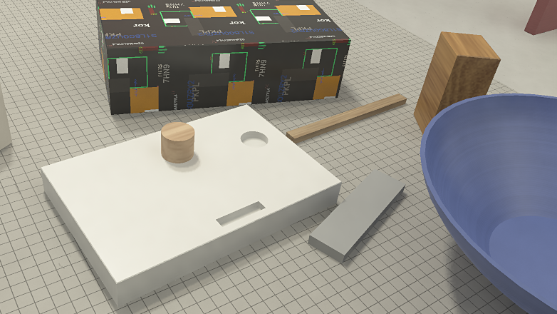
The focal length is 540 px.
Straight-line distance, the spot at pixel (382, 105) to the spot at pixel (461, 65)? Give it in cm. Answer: 10 cm
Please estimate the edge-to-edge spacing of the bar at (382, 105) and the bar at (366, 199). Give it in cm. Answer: 7 cm
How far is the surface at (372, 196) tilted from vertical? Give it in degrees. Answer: 90 degrees
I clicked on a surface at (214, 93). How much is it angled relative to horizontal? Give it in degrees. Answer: 90 degrees
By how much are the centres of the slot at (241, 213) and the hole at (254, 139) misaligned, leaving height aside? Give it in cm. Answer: 9 cm
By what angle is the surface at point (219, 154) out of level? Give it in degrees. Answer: 0 degrees
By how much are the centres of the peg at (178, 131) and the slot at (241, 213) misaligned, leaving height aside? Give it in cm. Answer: 8 cm
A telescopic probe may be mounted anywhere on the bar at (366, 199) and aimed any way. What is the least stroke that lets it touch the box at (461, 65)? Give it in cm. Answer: 8 cm
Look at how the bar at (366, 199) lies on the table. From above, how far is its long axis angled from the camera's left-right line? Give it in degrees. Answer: 55 degrees
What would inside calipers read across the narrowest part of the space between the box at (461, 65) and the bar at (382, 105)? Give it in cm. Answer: 2 cm
